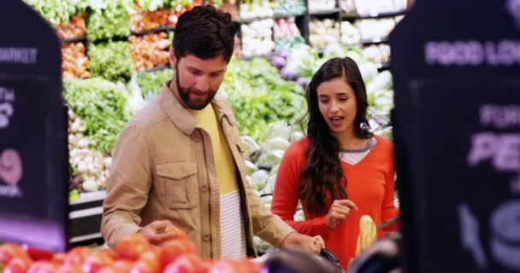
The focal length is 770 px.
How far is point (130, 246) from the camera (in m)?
2.061
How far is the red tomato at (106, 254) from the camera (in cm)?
208.8
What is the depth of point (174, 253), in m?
1.969
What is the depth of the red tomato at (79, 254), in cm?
199.7
